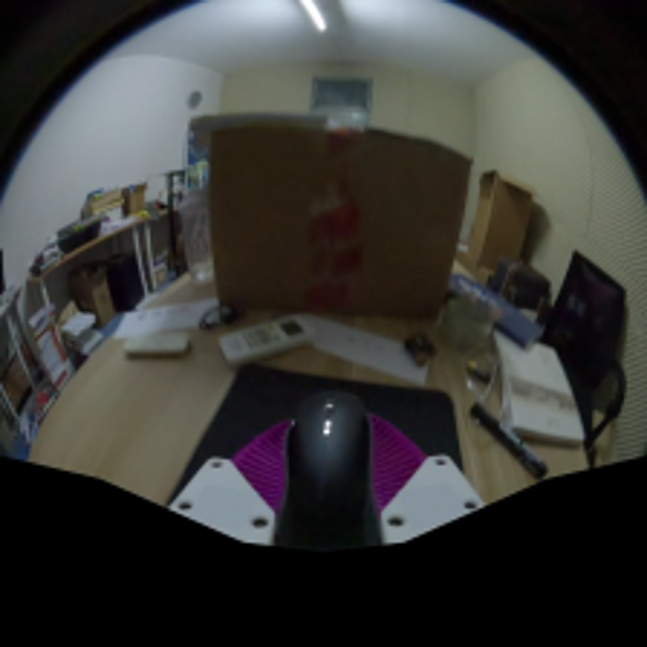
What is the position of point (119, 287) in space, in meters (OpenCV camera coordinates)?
(-1.737, -0.302, 1.596)

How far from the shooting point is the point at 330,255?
37.5 centimetres

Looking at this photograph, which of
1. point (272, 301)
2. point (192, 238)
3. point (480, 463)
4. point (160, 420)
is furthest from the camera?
point (192, 238)

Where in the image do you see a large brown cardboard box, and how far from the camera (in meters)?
(336,215), 0.340 meters

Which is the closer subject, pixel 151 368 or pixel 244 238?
pixel 151 368

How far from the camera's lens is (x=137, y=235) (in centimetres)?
165.6

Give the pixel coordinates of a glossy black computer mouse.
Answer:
(324,463)

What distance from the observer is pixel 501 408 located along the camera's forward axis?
0.832ft

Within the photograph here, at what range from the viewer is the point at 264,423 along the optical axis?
0.229 metres

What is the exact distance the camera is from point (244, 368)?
0.959 ft

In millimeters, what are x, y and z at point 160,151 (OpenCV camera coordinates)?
(-1943, -2032, 1941)

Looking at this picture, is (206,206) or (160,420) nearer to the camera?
(160,420)

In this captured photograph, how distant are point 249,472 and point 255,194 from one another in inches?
13.69

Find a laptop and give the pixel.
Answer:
(587,304)

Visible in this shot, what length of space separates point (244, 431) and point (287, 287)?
0.248 metres

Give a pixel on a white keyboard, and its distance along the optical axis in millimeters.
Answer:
(284, 345), 329 millimeters

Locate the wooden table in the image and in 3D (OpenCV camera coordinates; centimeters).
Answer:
(174, 391), at (-17.9, 8.2, 25.7)

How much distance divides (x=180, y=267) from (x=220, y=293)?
7.473ft

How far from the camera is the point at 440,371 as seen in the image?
0.323 metres

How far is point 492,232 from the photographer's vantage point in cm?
158.7

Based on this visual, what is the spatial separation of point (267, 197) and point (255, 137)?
98 millimetres

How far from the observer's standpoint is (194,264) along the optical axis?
0.487 meters
